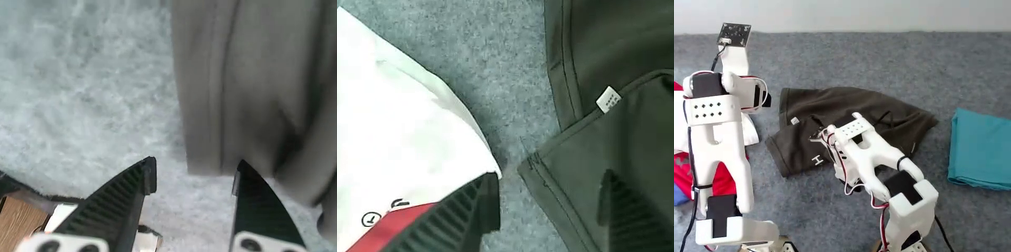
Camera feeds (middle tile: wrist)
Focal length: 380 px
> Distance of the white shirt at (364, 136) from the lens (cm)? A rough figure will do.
The white shirt at (364, 136) sits about 23 centimeters away.
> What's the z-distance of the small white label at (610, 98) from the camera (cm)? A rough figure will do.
Depth: 26 centimeters.
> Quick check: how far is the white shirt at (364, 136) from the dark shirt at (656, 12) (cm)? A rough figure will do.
Close to 21 centimeters.
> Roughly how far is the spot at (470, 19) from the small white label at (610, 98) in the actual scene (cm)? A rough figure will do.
Roughly 11 centimeters.
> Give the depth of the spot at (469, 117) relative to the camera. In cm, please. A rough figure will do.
I'd say 25 centimeters.
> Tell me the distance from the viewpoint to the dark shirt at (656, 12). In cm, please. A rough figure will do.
It's about 25 centimeters away.
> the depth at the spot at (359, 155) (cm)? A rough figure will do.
23 centimeters.
